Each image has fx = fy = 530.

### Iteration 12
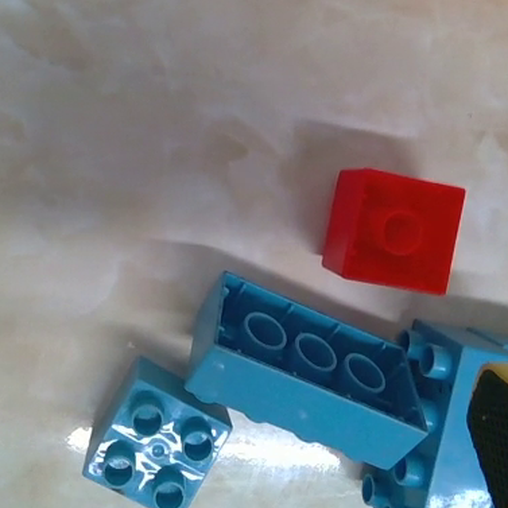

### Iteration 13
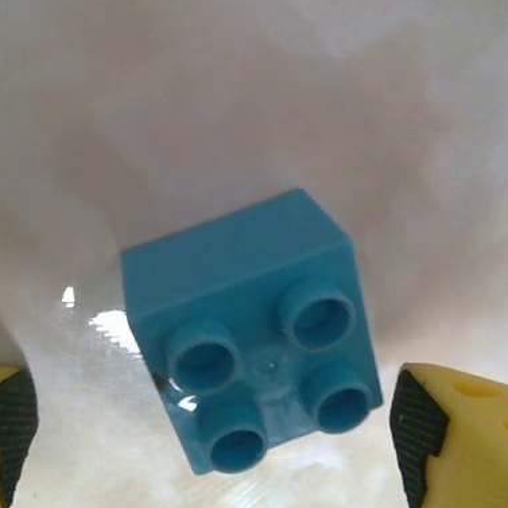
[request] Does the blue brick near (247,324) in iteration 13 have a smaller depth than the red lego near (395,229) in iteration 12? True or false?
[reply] True.
